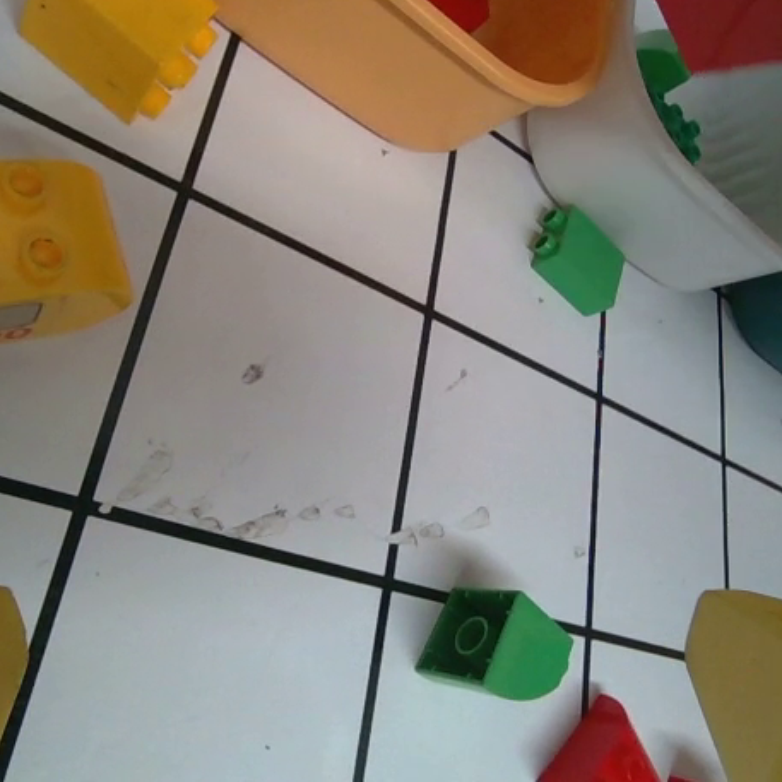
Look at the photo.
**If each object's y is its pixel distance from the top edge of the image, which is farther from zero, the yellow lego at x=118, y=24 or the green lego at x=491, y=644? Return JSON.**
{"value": "the green lego"}

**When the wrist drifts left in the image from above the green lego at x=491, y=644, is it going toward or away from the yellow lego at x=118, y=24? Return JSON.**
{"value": "toward"}

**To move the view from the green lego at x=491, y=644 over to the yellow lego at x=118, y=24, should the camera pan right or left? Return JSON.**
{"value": "left"}

